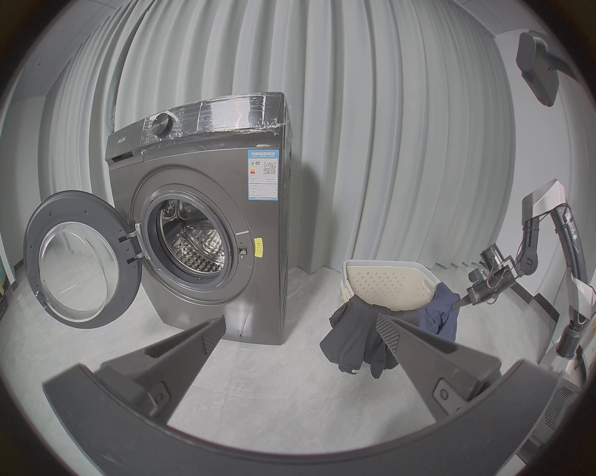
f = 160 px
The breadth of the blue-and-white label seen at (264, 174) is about 0.07 m.
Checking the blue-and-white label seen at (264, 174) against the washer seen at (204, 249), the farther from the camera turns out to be the washer.
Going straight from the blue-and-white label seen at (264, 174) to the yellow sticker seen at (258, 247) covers 0.18 m.
